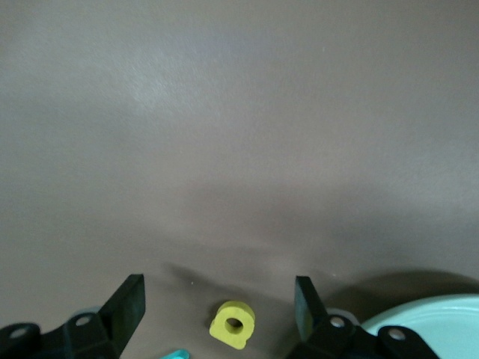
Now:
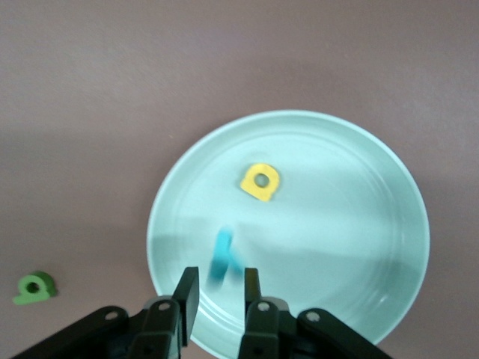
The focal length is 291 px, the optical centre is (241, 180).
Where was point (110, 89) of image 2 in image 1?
[274, 203]
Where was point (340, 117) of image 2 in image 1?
out of view
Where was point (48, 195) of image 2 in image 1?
[159, 309]
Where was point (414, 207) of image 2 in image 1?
out of view
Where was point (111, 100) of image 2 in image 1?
[271, 217]
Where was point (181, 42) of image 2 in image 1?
[379, 168]
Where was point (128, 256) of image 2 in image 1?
out of view
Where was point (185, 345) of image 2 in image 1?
on the gripper
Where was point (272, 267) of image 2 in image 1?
out of view
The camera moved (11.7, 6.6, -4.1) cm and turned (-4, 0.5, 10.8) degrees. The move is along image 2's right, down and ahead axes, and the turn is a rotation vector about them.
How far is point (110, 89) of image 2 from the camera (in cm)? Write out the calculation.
Same point in image 1: (274, 203)
Lens distortion: small
Without the rotation = (274, 203) rotated by (4, -0.5, -10.8) degrees = (273, 176)
Disparity in x = 273 - 110 = 163 px
Pixels from centre = 273 - 241 = 32 px
Depth = (focal length · move right - pixels from centre · move ahead) / disparity = (291 · 11.7 - 32 · (-4.1)) / 163 = (3404.7 - (-131.2)) / 163 = 3535.9 / 163 = 21.7 cm
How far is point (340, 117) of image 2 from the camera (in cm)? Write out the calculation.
Same point in image 1: out of view, so can't triangulate
Estimated depth ≈ 21.1 cm
